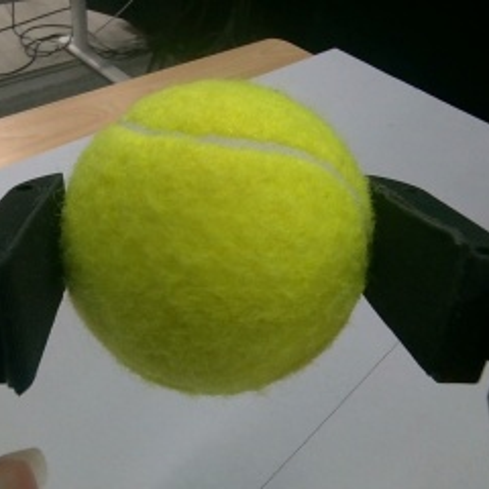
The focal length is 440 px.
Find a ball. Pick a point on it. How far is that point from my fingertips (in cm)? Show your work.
Where the fingertips would meet: at (202, 225), depth ≈ 10.8 cm
Ball: at (216, 237), depth ≈ 8.1 cm
Forward = object depth - fingertip depth = 8.1 - 10.8 = -2.7 cm
Right of the fingertips ≈ 0.1 cm
Down from the fingertips ≈ 0.3 cm
Straight-line distance = √(forward² + right² + down²) = √((-2.7)² + 0.1² + 0.3²) = 2.7 cm
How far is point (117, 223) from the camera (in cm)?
8.7
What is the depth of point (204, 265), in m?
0.08
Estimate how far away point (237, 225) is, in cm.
8.1
